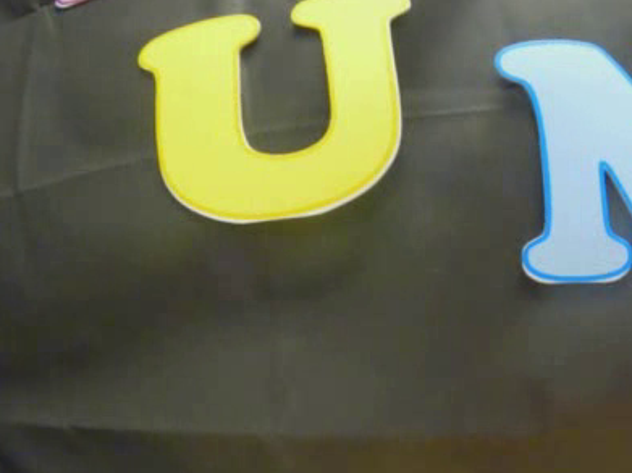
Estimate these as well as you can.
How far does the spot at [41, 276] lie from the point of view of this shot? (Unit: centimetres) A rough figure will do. The spot at [41, 276] sits about 76 centimetres away.
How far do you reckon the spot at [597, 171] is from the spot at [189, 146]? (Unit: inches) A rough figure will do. Just about 21 inches.
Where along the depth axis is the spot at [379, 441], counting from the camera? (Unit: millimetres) I'd estimate 604 millimetres.
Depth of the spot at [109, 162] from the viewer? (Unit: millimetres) The spot at [109, 162] sits about 762 millimetres away.
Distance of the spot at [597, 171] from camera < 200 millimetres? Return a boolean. false
